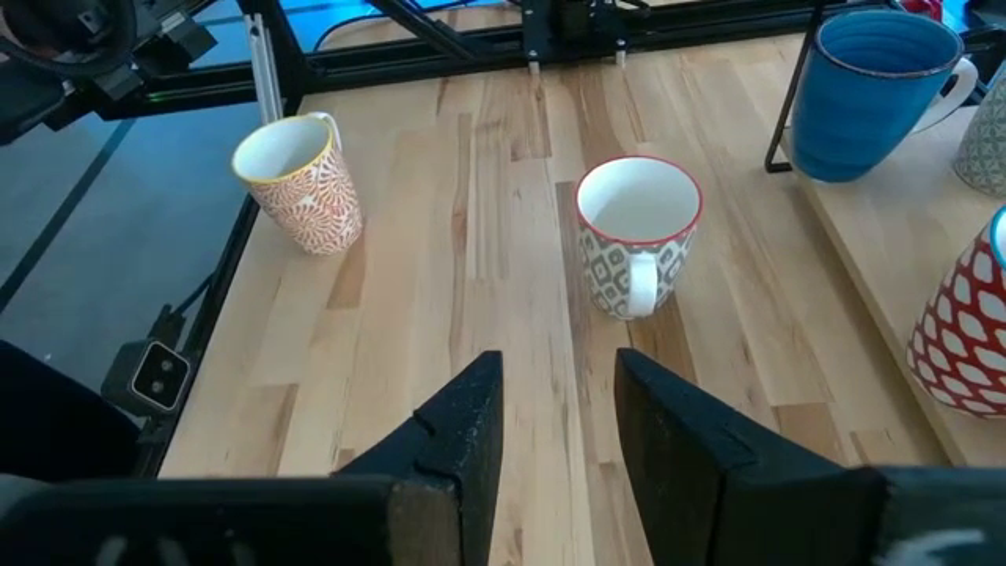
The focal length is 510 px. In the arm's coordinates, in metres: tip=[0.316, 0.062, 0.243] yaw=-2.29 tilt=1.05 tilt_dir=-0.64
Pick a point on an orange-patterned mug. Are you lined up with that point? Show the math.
Orange-patterned mug: pixel (301, 181)
Going straight down, the gripper lands: below the image
Error right in the image ≈ -0.203 m
Error up in the image ≈ 0.269 m
Image right, in the arm's axes = (cos(yaw), sin(yaw)) = (cos(-2.29), sin(-2.29)) = (-0.659, -0.752)
Image up, in the arm's axes = (-sin(yaw), cos(yaw)) = (0.752, -0.659)
Move = error right × image right + error up × image up = -0.203 × (-0.659, -0.752) + 0.269 × (0.752, -0.659) = (0.336, -0.025) m
Goal = tip + move = (0.316, 0.062) + (0.336, -0.025) = (0.652, 0.037) m
Distance to move = √(0.336² + (-0.025)²) = 0.337 m
Lined up (within 0.02 m)? 0.337 ≥ 0.02, so no
